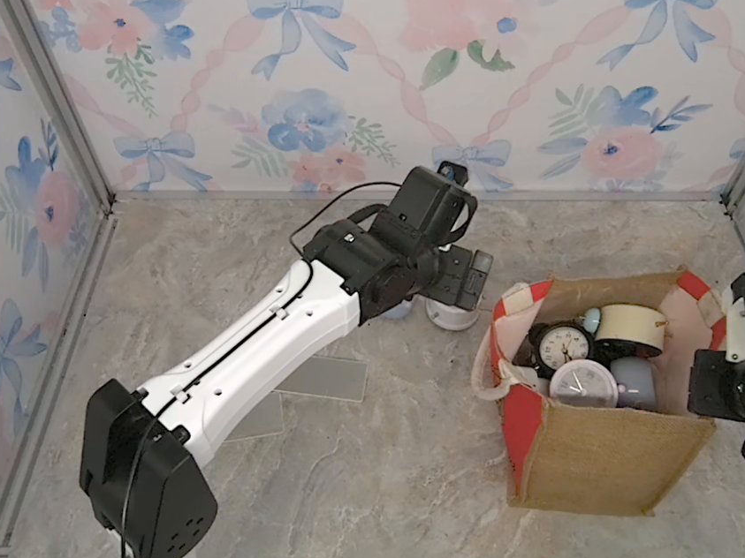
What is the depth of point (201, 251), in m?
1.152
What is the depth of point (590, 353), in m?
0.887
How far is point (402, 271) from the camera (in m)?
0.578
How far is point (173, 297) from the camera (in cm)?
108.8
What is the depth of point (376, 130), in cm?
116.4
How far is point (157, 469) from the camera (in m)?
0.438
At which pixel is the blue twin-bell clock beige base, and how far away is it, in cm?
(622, 322), 85.8 cm
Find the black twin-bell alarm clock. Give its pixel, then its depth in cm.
(551, 345), 92.5 cm
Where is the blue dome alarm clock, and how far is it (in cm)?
(638, 377), 86.2 cm
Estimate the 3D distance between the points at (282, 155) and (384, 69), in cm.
25.8
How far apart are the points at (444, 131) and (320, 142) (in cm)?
22.1
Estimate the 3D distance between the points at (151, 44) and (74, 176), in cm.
30.7
